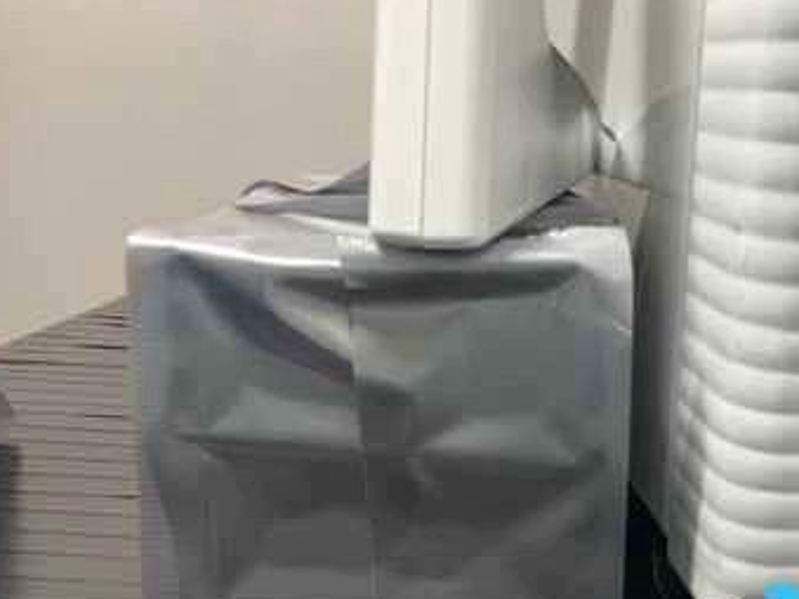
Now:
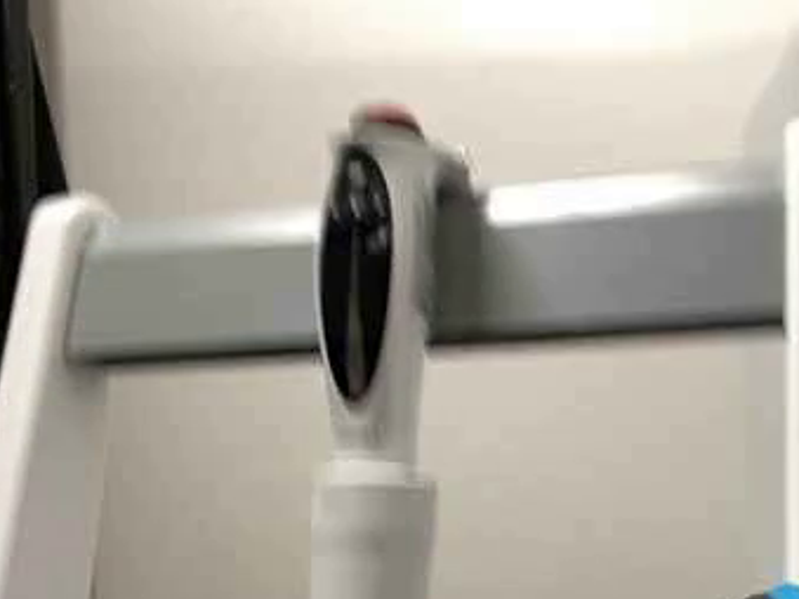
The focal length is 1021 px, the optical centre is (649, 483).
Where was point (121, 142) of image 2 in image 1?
out of view
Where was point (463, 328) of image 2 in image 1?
out of view
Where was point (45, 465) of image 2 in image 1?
out of view
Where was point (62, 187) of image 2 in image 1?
out of view
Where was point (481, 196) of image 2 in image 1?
out of view
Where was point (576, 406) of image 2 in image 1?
out of view
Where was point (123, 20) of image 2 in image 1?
out of view
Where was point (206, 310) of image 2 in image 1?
out of view
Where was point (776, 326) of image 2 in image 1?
out of view
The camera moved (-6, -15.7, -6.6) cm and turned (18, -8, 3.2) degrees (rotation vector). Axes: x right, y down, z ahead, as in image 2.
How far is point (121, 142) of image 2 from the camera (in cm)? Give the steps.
Match in image 1: out of view, so can't triangulate
Depth by eye: about 113.5 cm
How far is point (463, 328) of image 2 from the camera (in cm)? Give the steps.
Match in image 1: out of view, so can't triangulate
Depth by eye: about 32.2 cm
